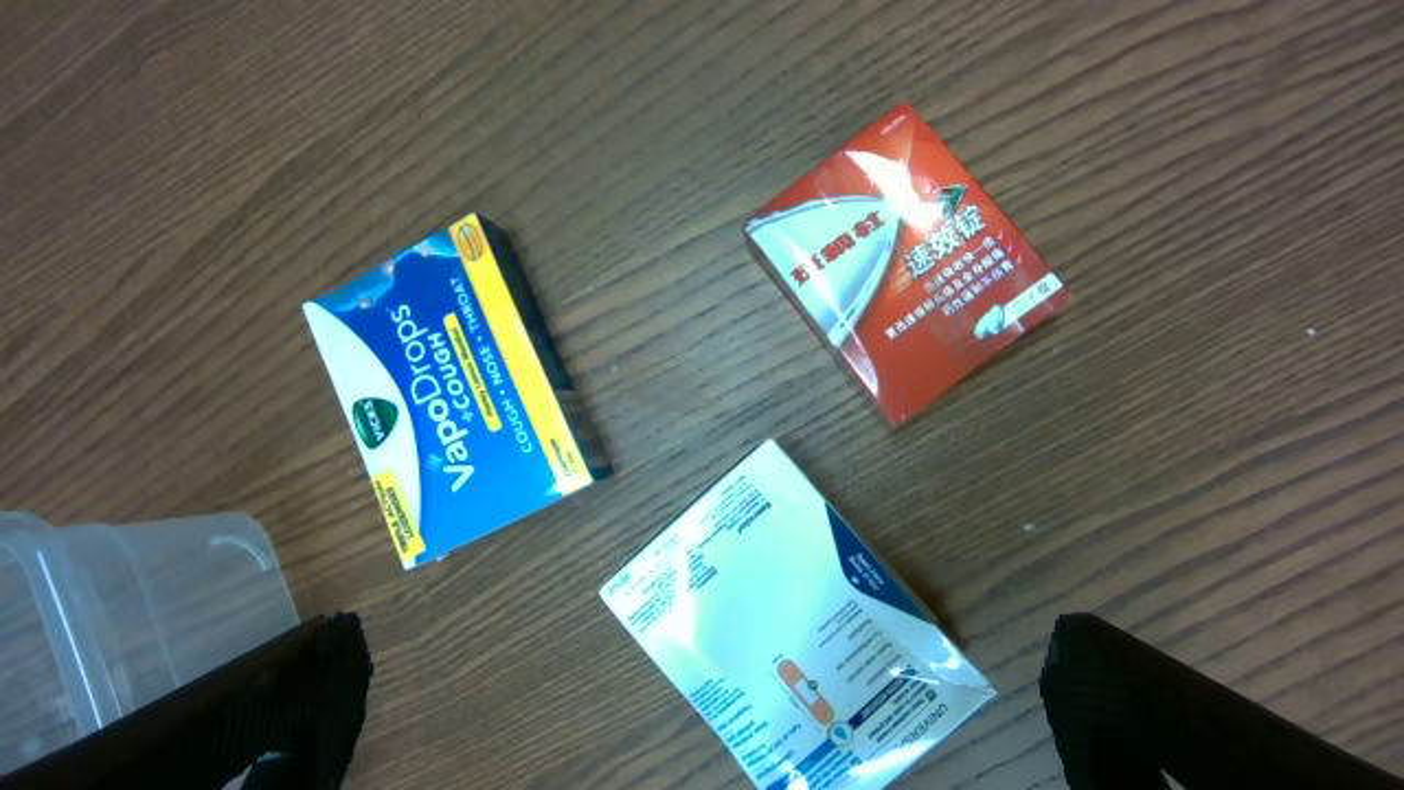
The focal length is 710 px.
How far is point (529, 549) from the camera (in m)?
0.286
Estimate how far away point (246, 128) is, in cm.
31.7
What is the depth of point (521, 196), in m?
0.293
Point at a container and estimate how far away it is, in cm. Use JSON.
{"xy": [139, 602], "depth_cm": 23.1}
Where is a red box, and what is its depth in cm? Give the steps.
Position in the image: (909, 271)
Edges: (821, 162), (981, 360)
Apparent span = √((981 - 821)² + (360 - 162)²) = 255 px
Actual span ≈ 8.6 cm
Distance = focal length · actual span / apparent span = 710 · 8.6 / 255 = 23.9 cm
